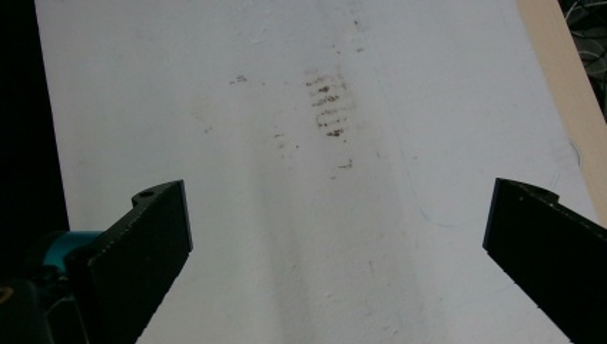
What is the Euclidean distance between point x=524, y=32 and the sheet located at x=287, y=178, in mm? -> 330
Along the viewing direction, how far away is the sheet located at x=287, y=178, in mm? -> 288
Estimate the distance from the camera to point x=599, y=177. Answer in mm. -> 356
Point x=468, y=313 vs point x=524, y=32: is the first one farther from the camera? (Y/N) -> N.
Is point x=315, y=251 farther from the camera than point x=483, y=46? (Y/N) -> N.
